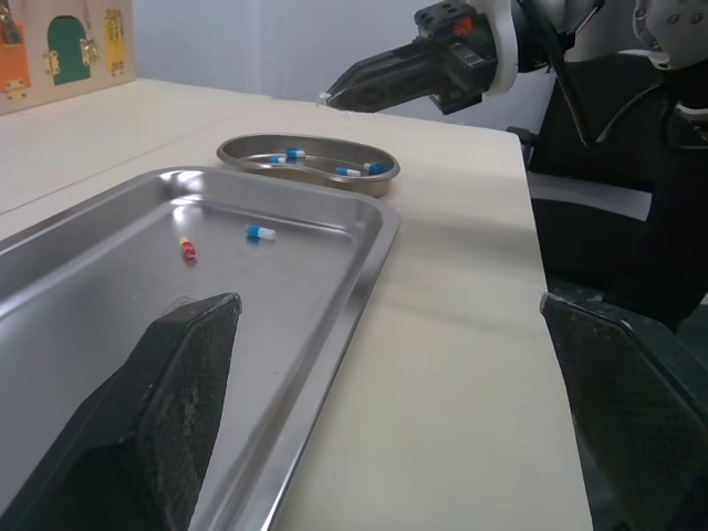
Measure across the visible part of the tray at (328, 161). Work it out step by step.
True size ≈ 17.7 cm
Endpoints: (225, 142), (396, 175)
Size in pixels = √((396 − 225)² + (175 − 142)²) = 174 px
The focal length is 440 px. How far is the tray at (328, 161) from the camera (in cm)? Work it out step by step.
Depth = focal length × true size / size in pixels = 440 × 17.7 / 174 = 44.8 cm
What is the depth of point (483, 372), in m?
0.224
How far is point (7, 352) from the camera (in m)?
0.200
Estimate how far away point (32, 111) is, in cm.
54.4
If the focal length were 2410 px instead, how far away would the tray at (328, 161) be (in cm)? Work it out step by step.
Depth = focal length × true size / size in pixels = 2410 × 17.7 / 174 = 245.2 cm
